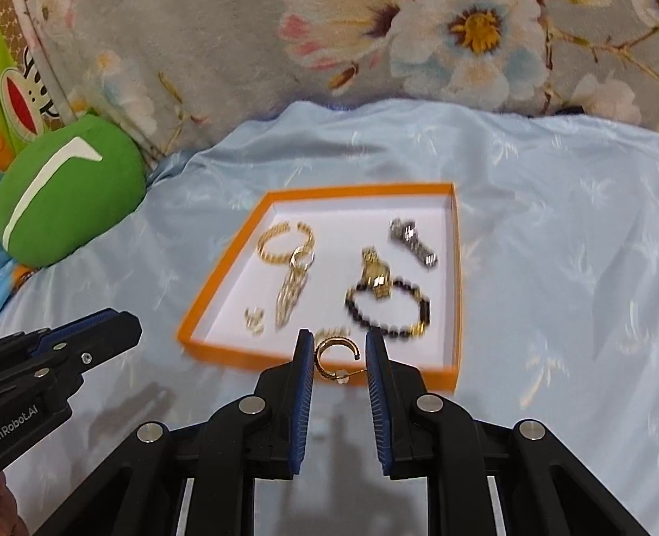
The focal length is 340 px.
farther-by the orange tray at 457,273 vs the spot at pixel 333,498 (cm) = 8.5
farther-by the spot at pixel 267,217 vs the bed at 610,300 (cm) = 17.7
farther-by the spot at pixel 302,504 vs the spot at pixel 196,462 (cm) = 9.7
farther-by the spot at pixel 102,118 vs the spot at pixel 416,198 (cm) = 20.2
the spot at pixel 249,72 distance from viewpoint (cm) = 43.3
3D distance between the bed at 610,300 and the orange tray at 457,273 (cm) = 13.5
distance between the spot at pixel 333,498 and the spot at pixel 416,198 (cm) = 28.0
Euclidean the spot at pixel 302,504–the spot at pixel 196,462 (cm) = 13.6
